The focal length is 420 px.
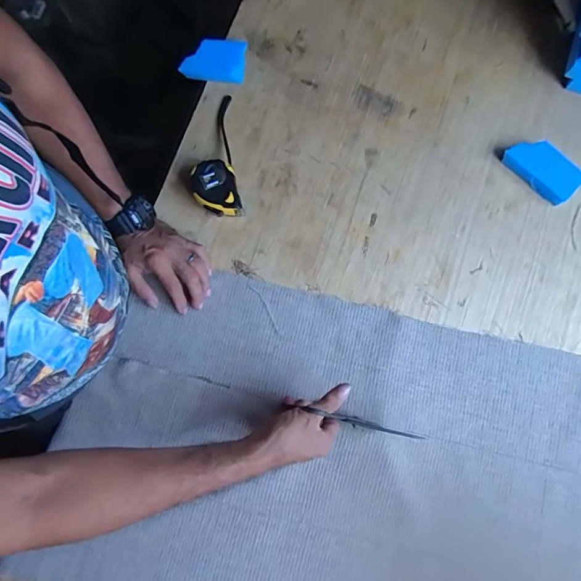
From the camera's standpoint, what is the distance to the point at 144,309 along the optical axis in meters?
0.609

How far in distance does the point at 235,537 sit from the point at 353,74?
724 millimetres

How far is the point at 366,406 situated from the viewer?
58.7 centimetres

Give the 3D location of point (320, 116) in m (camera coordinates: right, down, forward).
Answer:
(0.049, -0.283, 0.682)

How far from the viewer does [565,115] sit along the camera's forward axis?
0.670 meters

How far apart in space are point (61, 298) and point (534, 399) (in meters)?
0.619

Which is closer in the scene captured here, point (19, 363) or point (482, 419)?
point (19, 363)

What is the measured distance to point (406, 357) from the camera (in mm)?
605

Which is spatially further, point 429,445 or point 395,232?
point 395,232

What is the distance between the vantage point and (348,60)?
2.281ft

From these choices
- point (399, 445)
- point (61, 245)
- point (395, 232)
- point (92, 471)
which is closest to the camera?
point (61, 245)

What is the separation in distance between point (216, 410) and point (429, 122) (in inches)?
22.05

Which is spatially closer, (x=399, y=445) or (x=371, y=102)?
(x=399, y=445)

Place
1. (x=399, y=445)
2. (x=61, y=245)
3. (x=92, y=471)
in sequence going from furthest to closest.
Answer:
1. (x=399, y=445)
2. (x=92, y=471)
3. (x=61, y=245)

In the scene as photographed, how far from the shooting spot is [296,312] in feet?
2.040

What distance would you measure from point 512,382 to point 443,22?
23.27 inches

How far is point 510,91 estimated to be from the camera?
68.4cm

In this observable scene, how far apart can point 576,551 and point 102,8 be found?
1.831m

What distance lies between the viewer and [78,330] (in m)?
0.396

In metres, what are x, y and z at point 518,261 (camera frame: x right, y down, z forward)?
(0.346, -0.044, 0.635)

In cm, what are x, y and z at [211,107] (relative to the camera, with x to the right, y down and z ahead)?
(-12.7, -29.7, 67.6)

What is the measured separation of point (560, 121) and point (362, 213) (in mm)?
354

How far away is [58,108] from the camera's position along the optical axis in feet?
1.480
